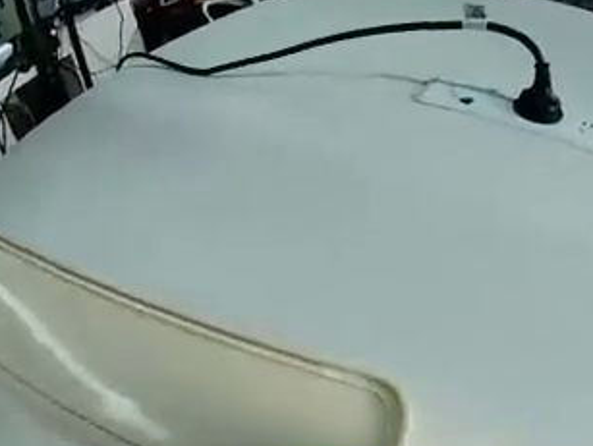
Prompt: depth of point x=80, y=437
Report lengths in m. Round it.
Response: ~0.14 m

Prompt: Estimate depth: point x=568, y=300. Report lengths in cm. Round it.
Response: ~14 cm

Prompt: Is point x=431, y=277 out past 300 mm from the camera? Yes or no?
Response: no

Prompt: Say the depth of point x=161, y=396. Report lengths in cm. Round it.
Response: ~13 cm

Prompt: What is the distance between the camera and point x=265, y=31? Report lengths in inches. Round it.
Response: ~20 in

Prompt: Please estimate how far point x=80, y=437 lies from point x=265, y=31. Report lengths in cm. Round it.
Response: ~51 cm

